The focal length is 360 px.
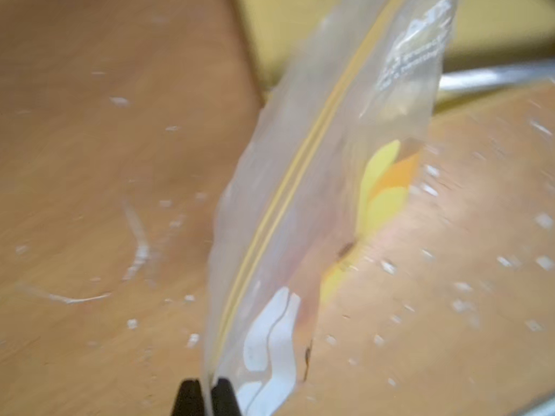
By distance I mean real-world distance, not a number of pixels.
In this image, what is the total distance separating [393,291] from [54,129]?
0.260m

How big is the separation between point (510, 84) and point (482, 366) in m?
0.194

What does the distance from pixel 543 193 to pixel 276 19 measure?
220 millimetres

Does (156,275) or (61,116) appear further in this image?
(156,275)

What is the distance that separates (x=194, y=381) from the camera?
0.090 metres

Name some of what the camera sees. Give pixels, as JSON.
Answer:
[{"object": "clear resealable bag", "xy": [328, 158]}]

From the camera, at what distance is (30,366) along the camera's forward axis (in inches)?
9.33

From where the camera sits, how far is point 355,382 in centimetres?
29.9

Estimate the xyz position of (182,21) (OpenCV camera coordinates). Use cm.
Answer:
(-6.0, -11.1, 21.7)

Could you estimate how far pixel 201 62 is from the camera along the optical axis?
22.5 centimetres

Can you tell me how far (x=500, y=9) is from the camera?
10.36 inches

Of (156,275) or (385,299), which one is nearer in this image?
(156,275)

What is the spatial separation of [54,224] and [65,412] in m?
0.138

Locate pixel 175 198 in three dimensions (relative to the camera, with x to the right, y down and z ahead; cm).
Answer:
(-7.0, -0.6, 23.9)

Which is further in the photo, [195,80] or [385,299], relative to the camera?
[385,299]

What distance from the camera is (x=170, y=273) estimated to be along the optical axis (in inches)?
9.78

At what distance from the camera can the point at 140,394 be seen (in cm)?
26.1

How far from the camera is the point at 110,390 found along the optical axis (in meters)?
0.255
